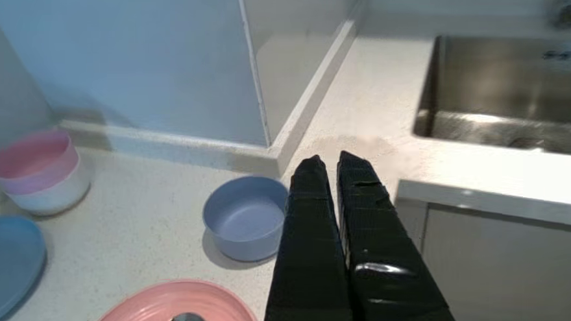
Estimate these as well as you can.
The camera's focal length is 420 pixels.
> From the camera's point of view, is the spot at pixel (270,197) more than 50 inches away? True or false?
false
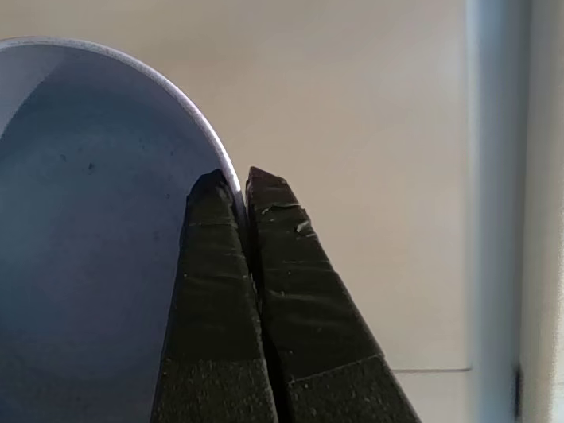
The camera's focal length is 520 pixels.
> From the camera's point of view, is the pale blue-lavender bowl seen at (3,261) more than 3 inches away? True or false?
true
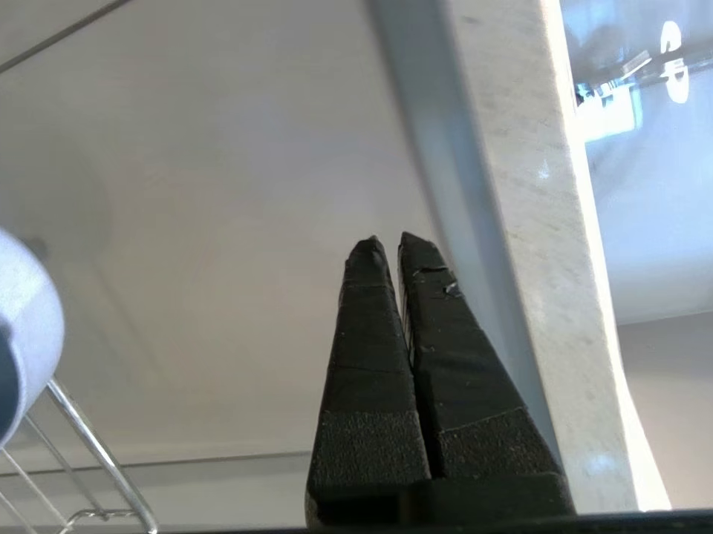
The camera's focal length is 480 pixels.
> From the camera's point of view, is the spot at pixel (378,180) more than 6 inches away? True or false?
true
